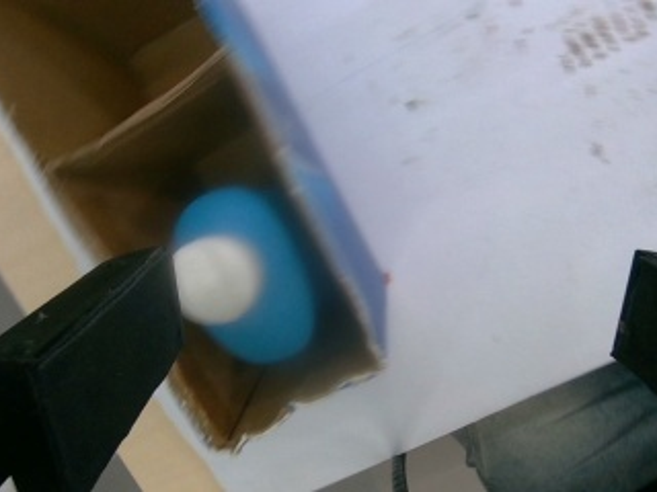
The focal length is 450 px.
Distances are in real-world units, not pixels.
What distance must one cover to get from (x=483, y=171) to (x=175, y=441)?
0.369 meters

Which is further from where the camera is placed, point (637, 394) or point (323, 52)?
point (637, 394)

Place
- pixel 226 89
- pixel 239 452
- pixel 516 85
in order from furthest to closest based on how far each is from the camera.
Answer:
pixel 239 452, pixel 516 85, pixel 226 89

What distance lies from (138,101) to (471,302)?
29.4cm

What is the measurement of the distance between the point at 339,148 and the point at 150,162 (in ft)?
0.458

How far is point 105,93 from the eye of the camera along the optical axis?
0.949 ft

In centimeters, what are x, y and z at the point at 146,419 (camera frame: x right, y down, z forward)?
(-17.1, 16.4, 42.9)

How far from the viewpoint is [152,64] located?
34.5 centimetres

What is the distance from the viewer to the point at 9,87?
8.18 inches

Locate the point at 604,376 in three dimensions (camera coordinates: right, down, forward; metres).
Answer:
(0.322, 0.152, 0.498)

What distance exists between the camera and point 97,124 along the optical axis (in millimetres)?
261

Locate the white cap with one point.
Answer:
(216,279)

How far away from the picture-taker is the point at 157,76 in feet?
1.135

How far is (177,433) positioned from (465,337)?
281 mm

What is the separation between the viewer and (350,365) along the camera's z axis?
20.4cm

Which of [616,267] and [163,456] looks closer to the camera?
[616,267]

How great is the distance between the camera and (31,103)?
0.710 ft

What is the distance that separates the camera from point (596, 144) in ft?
1.058
